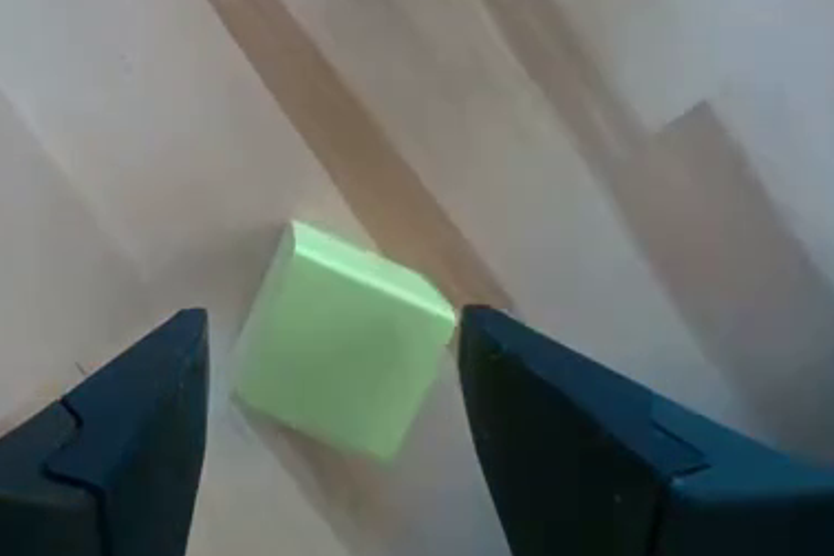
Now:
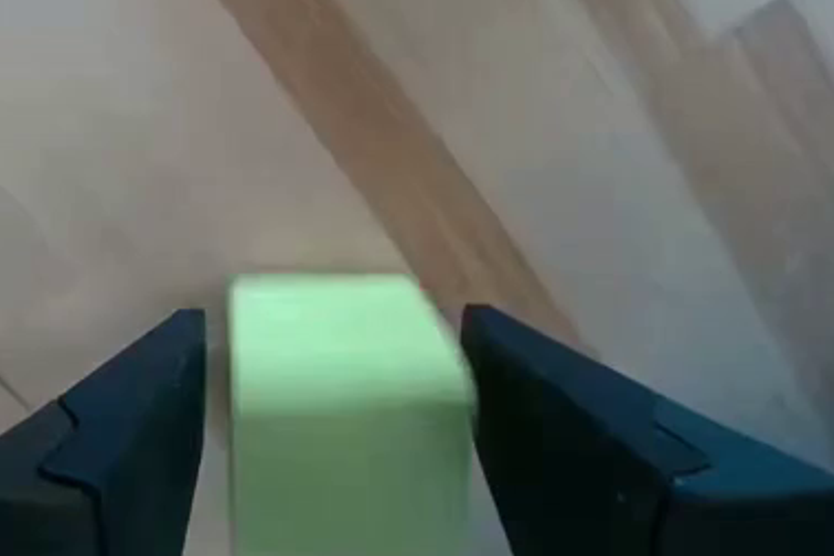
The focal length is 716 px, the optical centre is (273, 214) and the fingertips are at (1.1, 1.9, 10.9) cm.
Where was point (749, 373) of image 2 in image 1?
[696, 387]
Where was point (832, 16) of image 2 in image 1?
[745, 118]
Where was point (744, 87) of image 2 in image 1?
[679, 167]
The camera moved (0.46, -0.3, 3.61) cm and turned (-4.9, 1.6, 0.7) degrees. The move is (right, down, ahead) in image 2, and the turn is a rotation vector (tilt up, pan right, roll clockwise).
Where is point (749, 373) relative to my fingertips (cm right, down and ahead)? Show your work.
In image 1: (696, 387)
Lens distortion: small
With the camera's turn undone = (696, 387) rotated by (4.9, -1.6, -0.7) degrees = (665, 316)
Shift in x = 665 - 749 = -84 px
Pixels from centre = 665 - 273 = 392 px
Depth = (focal length * move right - pixels from centre * move ahead) / shift = (716 * 0.46 - 392 * 3.61) / (-84) = (329.36 - 1415.12) / (-84) = -1085.76 / (-84) = 12.9 cm
Right of the camera = (x - centre x) * depth / focal length = (749 - 273) * 12.9 / 716 = 8.6 cm
Down from the camera = (y - centre y) * depth / focal length = (373 - 214) * 12.9 / 716 = 2.9 cm
From the fingertips = (right, down, depth) - fingertips = (8.6, 2.9, 12.9) - (1.1, 1.9, 10.9) = (7.5, 1.0, 2.0) cm
Is that point where the fingertips would close? no
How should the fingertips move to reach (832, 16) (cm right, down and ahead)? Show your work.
In image 1: (745, 118)
Lens distortion: small
With the camera's turn undone = (745, 118) rotated by (4.9, -1.6, -0.7) degrees = (722, 51)
Shift in x = 722 - 832 = -110 px
Pixels from centre = 722 - 273 = 449 px
Depth = (focal length * move right - pixels from centre * move ahead) / shift = (716 * 0.46 - 449 * 3.61) / (-110) = (329.36 - 1620.89) / (-110) = -1291.53 / (-110) = 11.7 cm
Right of the camera: about 9.3 cm
Down from the camera: about -3.3 cm
From the fingertips = (right, down, depth) - fingertips = (9.3, -3.3, 11.7) - (1.1, 1.9, 10.9) = (8.2, -5.2, 0.8) cm
Is that point where the fingertips would close? no
